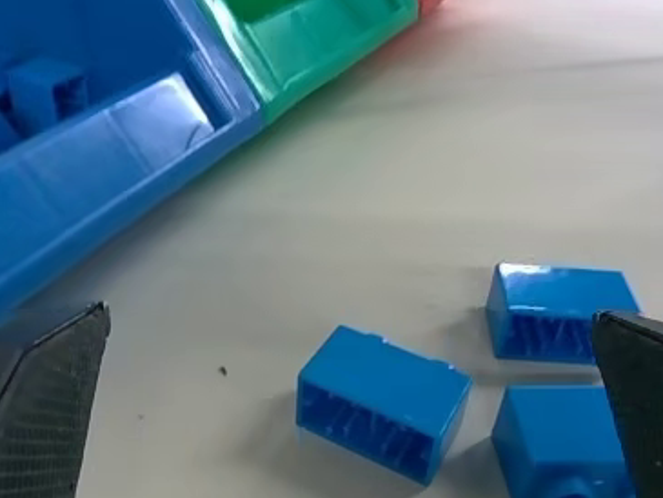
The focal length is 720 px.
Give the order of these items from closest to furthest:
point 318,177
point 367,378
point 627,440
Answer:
1. point 627,440
2. point 367,378
3. point 318,177

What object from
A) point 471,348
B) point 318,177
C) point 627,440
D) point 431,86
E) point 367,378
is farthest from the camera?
point 431,86

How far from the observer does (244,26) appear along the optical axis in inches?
8.72

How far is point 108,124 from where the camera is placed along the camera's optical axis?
178 millimetres

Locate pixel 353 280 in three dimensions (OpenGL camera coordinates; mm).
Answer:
(6, -9, -204)

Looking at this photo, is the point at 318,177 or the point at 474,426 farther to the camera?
the point at 318,177

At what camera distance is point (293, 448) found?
0.154m

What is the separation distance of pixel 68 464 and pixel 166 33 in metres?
0.156

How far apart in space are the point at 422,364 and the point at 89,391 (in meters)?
0.081

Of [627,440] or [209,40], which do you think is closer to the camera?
[627,440]

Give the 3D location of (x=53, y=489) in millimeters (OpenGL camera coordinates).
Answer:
(-31, -27, -78)

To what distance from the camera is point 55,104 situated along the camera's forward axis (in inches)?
8.72

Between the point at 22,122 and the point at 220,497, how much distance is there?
5.75 inches

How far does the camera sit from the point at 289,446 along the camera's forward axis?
155mm

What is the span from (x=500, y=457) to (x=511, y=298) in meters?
0.041

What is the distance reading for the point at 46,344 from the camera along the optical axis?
79 mm

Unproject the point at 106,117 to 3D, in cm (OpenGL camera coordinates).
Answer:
(-5.6, 3.3, -17.8)

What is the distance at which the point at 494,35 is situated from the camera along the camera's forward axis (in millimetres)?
368

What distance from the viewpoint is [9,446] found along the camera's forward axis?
67mm

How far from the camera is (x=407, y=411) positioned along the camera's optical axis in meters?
0.145

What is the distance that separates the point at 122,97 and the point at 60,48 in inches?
2.71

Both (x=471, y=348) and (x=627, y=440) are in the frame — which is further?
(x=471, y=348)

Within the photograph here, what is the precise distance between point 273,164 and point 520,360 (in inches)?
4.54
